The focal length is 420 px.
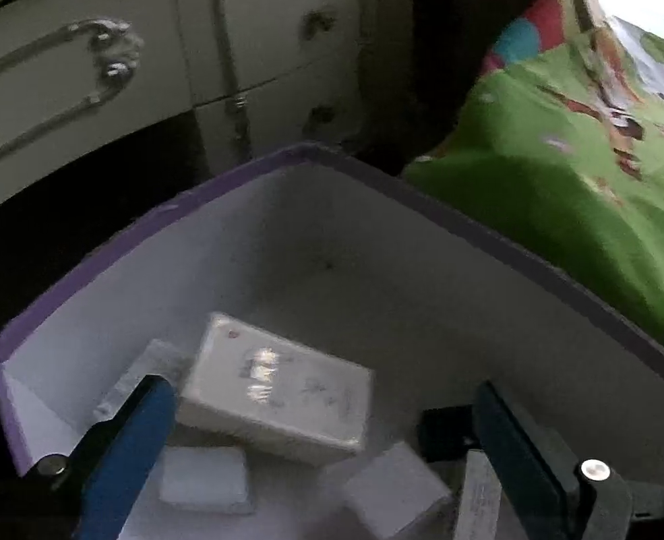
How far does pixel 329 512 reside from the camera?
21.5 centimetres

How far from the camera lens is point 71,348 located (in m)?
0.21

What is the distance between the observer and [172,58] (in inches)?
11.77

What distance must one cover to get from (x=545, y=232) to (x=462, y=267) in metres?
0.05

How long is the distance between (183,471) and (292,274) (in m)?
0.17

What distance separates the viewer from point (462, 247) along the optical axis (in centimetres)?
23.1

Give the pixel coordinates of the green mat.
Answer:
(598, 203)

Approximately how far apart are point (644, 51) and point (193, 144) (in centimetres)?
68.1

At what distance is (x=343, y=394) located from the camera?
21.8 centimetres

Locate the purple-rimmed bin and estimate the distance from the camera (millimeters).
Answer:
(531,263), 202 millimeters

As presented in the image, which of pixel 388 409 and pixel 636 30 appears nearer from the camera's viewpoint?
pixel 388 409

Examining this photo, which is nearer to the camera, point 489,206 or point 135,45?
point 489,206

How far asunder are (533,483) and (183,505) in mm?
205

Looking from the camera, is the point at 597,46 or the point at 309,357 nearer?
the point at 309,357

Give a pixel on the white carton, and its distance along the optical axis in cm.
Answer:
(278, 393), 20.5 cm

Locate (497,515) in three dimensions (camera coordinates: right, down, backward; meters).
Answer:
(0.090, 0.133, -0.185)

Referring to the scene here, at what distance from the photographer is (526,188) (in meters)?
0.22

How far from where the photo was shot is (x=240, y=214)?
27.1 cm

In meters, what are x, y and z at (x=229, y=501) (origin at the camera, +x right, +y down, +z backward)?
(-0.057, 0.130, -0.203)

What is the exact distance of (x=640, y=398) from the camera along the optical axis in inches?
6.77
